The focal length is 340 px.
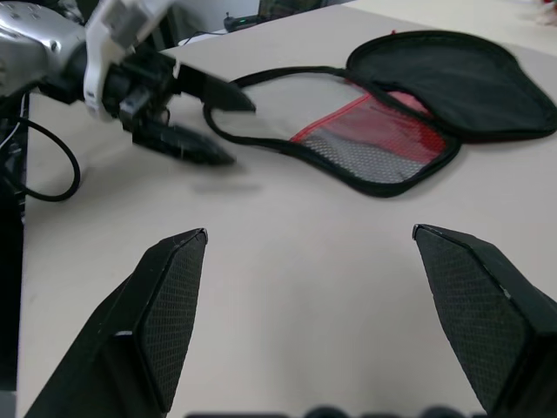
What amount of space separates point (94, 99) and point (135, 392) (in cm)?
25.9

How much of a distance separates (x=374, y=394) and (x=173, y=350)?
0.332 feet

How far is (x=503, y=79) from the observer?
1.172 ft

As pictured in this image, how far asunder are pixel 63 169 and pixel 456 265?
339 mm

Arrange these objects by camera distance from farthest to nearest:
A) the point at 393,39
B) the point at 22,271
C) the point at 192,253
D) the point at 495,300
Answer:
the point at 393,39 > the point at 22,271 > the point at 192,253 > the point at 495,300

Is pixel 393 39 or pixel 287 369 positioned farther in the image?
pixel 393 39

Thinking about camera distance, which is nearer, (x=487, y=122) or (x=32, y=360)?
(x=32, y=360)

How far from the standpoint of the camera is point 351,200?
25.4cm

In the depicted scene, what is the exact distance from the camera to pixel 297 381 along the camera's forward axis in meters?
0.160

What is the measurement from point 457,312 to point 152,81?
27.0 centimetres

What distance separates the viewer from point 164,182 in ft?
0.942

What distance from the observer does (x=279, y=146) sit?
303 millimetres

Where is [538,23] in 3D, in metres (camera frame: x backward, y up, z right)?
(-0.504, 0.269, 0.392)

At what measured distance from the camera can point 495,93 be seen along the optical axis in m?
0.337

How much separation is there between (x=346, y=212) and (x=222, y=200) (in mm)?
94

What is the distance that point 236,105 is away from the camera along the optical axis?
1.057ft

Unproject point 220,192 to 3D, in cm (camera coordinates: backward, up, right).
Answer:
(-27.2, 1.1, -4.2)

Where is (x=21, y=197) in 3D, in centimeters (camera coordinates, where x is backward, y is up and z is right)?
(-29.4, 0.8, -21.7)

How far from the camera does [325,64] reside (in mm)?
455

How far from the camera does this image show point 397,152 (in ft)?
0.952

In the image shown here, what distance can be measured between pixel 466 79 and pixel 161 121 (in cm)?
31.5

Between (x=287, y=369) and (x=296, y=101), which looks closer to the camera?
(x=287, y=369)

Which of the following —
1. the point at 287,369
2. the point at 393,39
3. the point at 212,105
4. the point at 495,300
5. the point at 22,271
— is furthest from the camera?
the point at 393,39
